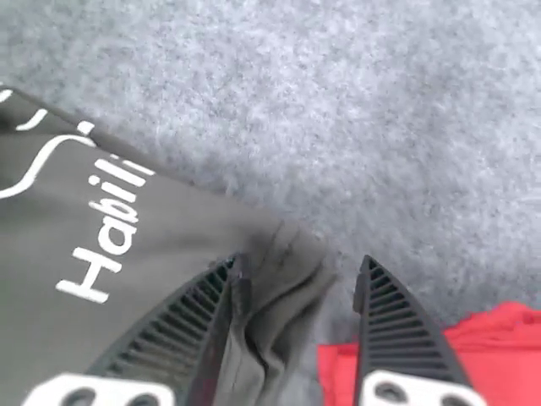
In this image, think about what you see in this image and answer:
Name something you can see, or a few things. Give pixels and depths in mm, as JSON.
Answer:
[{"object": "red shirt", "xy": [473, 347], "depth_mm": 148}, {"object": "dark shirt", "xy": [128, 238], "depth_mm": 144}]

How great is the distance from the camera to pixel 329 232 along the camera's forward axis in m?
0.18

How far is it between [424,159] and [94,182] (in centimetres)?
14.6

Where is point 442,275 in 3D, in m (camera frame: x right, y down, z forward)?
(0.080, 0.035, 0.186)

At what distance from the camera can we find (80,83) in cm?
15.8

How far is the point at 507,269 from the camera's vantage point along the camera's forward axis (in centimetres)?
19.3

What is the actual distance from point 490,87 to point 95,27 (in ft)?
0.61

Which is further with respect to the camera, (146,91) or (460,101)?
(460,101)

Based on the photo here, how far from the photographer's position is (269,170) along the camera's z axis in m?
0.17

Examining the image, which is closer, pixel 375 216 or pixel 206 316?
pixel 206 316

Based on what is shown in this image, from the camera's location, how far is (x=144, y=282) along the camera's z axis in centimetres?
14.7

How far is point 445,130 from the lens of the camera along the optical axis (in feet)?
0.61

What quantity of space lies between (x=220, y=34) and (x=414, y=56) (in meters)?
0.09

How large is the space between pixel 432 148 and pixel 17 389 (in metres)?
0.20

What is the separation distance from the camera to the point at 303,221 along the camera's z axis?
0.574 feet

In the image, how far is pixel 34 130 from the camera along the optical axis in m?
0.14

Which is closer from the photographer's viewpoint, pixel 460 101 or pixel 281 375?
pixel 281 375

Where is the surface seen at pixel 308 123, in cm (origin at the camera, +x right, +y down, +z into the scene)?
(1.4, -3.7, 17.5)
